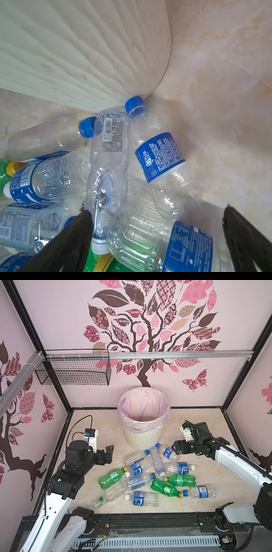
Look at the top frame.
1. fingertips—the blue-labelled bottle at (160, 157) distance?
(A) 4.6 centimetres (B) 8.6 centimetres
(B) 8.6 centimetres
